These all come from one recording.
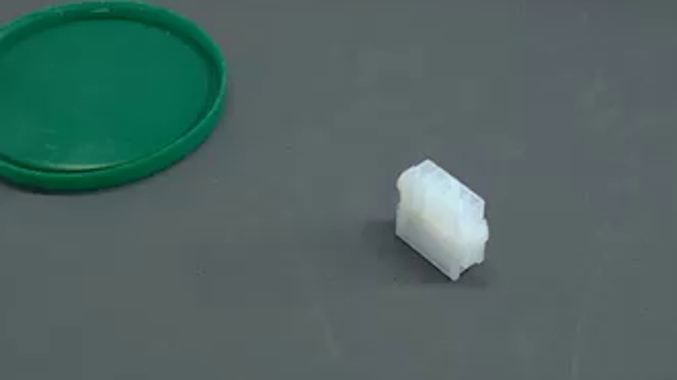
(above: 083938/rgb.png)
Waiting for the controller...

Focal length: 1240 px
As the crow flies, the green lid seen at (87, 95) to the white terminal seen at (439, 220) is 5.0 in.
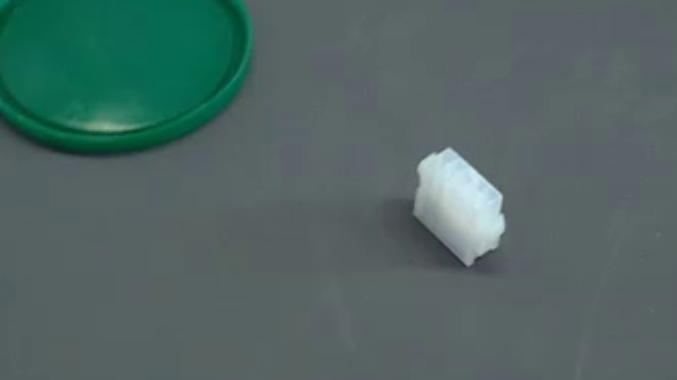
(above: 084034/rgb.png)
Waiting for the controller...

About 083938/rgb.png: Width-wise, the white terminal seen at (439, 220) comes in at 1.3 in.
